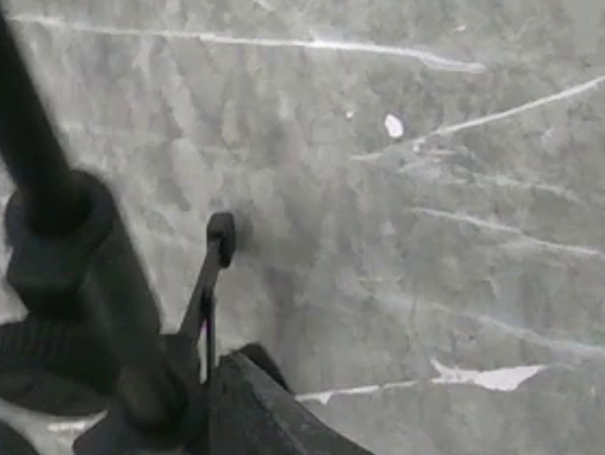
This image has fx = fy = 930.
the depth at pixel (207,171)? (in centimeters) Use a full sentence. Looking through the camera, pixel (207,171) is about 34.0cm away.
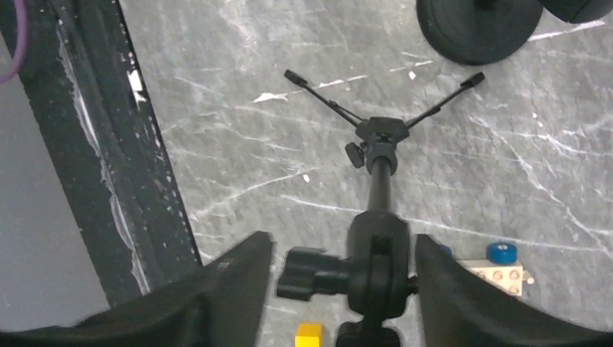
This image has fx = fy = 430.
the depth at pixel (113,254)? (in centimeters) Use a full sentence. Looking through the camera, pixel (113,254) is about 48.8cm away.
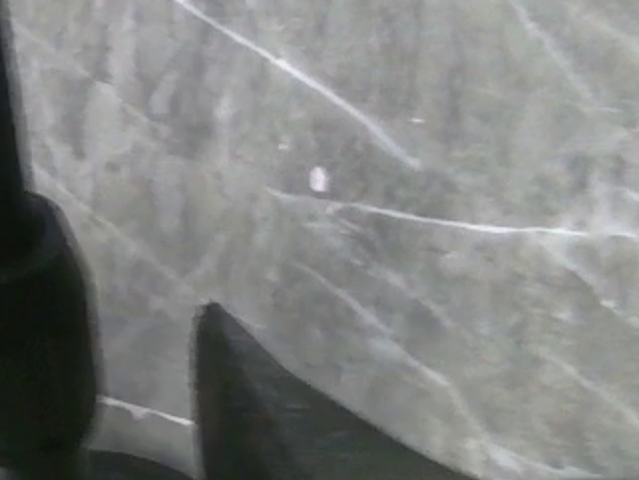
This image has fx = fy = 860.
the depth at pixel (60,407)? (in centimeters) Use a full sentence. Looking through the camera, pixel (60,407) is about 12.1cm away.
